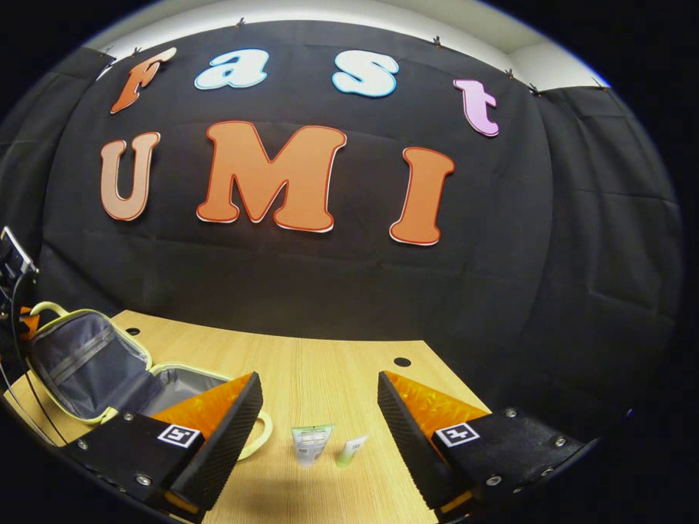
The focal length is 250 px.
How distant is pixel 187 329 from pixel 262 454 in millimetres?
477

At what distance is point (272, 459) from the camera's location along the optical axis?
0.876 feet

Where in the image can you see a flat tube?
[310, 442]

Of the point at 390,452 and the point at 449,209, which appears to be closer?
the point at 390,452

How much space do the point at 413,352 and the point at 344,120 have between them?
765 mm

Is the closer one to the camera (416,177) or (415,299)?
(416,177)

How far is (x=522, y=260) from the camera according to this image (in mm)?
735

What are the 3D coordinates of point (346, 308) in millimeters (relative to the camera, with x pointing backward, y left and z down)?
(-667, 6, 138)

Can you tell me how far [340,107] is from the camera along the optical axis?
0.505 m

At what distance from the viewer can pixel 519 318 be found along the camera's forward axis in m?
0.813

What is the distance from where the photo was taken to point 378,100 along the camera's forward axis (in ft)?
1.686

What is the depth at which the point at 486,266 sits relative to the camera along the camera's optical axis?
0.713 meters

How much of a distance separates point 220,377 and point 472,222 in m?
0.743

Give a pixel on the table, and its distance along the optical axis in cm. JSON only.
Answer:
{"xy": [315, 367], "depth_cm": 57.9}

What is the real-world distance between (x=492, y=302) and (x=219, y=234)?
2.826 feet

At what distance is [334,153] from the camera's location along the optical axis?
21.02 inches

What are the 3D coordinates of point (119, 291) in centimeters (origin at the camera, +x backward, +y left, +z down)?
(-53.6, 70.7, 8.6)

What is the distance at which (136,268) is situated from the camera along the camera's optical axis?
528mm
